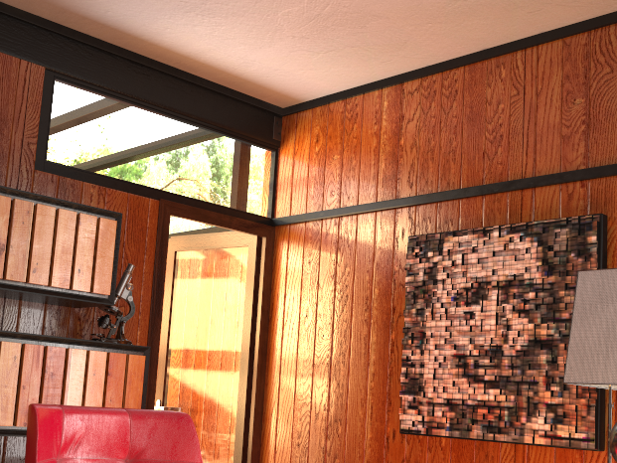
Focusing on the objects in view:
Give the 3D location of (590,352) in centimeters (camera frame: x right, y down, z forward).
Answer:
(66, 28, 209)

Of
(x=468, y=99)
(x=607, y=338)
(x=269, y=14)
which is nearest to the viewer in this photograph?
(x=607, y=338)

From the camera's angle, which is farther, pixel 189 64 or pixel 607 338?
pixel 189 64

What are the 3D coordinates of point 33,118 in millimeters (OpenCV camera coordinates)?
(-1176, -481, 3750)

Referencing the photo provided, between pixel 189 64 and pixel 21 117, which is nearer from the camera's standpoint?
pixel 21 117

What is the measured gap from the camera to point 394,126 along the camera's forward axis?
4.21 meters

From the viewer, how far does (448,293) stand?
375cm

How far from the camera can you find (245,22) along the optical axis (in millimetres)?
3750

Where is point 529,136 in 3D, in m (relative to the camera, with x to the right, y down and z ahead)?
(0.90, -0.39, 3.68)

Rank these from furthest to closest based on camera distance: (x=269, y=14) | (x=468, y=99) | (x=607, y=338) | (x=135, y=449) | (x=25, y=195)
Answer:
(x=468, y=99) > (x=269, y=14) > (x=25, y=195) > (x=135, y=449) > (x=607, y=338)

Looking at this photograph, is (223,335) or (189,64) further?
(223,335)

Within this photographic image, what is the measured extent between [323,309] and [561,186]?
52.9 inches

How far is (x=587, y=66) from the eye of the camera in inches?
140

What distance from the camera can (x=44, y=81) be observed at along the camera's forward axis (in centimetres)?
381

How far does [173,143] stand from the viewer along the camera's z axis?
4296 millimetres

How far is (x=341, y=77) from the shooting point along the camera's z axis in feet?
14.2

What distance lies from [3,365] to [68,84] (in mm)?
1348

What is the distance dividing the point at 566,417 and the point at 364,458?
3.46 feet

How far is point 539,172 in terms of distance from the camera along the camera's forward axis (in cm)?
361

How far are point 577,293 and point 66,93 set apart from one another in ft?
8.44

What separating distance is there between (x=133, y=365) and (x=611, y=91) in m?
2.18

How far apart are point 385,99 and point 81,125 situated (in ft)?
4.71

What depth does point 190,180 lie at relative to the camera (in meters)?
4.35
